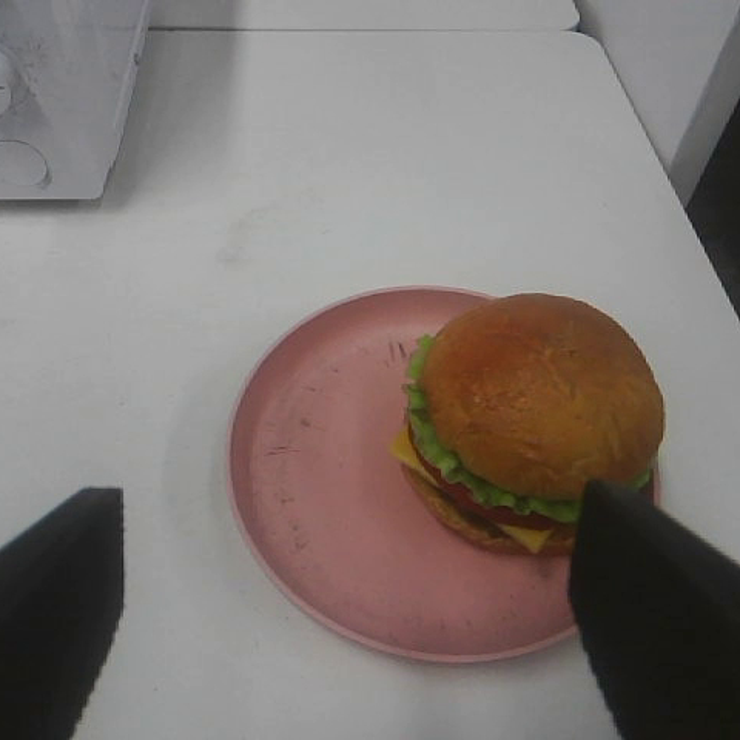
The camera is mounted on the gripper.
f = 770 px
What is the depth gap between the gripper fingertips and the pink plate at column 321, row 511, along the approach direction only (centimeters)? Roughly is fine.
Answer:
22 cm.
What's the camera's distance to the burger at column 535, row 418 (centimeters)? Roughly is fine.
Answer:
30 cm.
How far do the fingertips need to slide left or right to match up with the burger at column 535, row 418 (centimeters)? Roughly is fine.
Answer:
Right: 8 cm.
